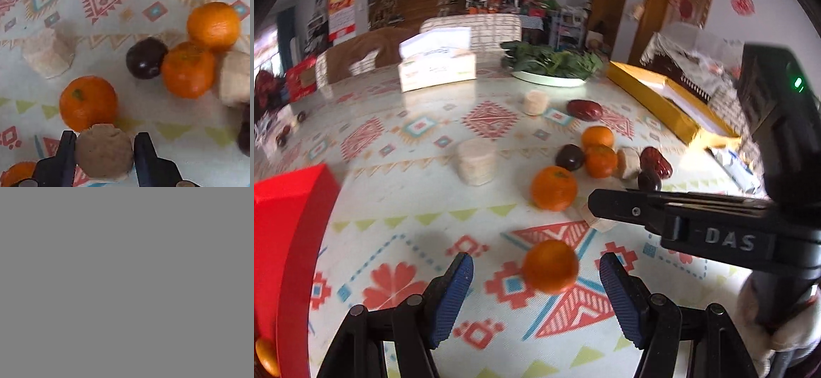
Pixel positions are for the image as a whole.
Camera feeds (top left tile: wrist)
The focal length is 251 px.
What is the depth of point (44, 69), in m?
0.196
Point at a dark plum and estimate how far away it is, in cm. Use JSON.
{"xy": [146, 58], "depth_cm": 15.2}
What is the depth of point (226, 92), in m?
0.117
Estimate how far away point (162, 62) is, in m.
0.142
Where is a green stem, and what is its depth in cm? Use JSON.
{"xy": [77, 93], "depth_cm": 14.2}
